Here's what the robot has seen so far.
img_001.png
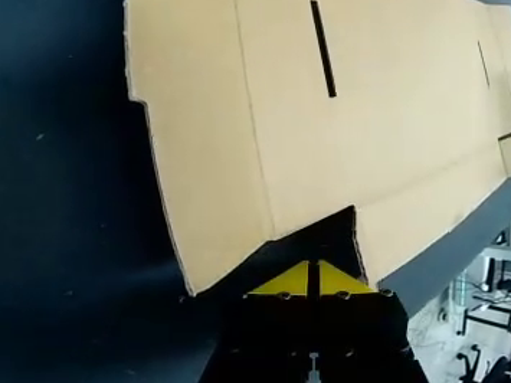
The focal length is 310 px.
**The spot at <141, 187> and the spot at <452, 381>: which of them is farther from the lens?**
spot at <452, 381>

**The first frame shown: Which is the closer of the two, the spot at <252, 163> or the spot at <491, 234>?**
spot at <252, 163>

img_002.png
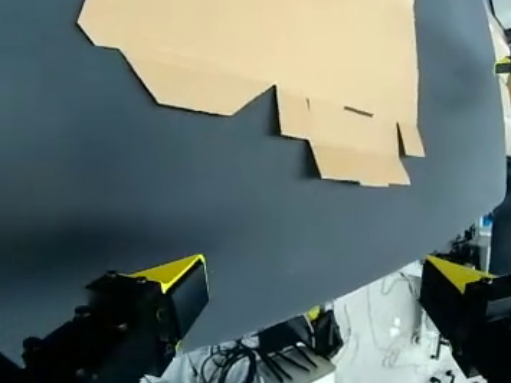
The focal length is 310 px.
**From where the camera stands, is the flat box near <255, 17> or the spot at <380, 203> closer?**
flat box near <255, 17>

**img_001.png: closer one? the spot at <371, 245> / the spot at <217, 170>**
spot at <217, 170>

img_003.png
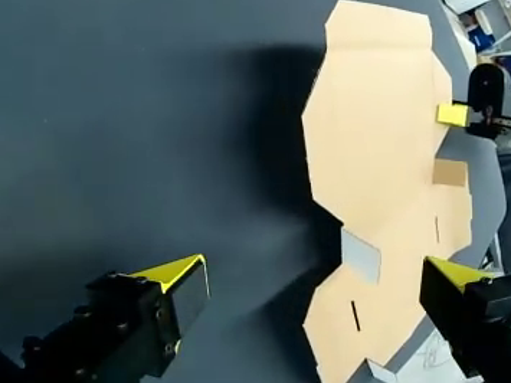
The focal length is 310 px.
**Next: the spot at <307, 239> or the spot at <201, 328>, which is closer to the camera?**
spot at <201, 328>

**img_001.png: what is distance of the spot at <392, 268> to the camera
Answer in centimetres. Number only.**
13.5

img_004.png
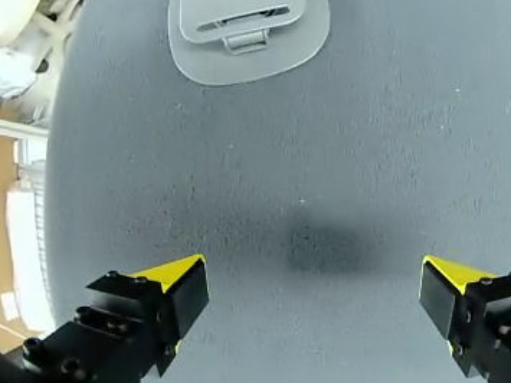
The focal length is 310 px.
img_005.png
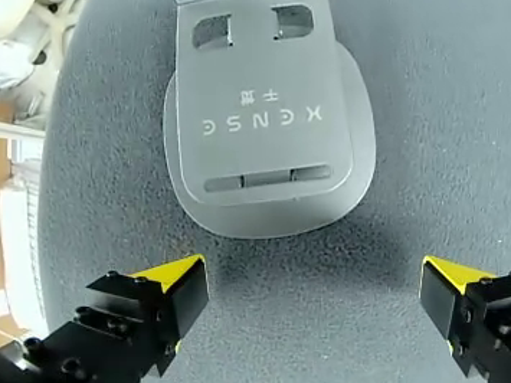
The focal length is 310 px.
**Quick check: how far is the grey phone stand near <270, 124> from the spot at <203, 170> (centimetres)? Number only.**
2.7

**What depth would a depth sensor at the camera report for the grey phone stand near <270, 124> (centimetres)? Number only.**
9.7

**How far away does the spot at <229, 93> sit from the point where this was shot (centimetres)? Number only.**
9.9

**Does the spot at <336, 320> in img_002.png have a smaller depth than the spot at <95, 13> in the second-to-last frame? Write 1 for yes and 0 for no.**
0

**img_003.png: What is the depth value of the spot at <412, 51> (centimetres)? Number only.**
26.0

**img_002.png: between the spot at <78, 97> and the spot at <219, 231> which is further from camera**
spot at <219, 231>

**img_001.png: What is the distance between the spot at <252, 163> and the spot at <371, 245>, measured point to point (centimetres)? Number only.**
6.9

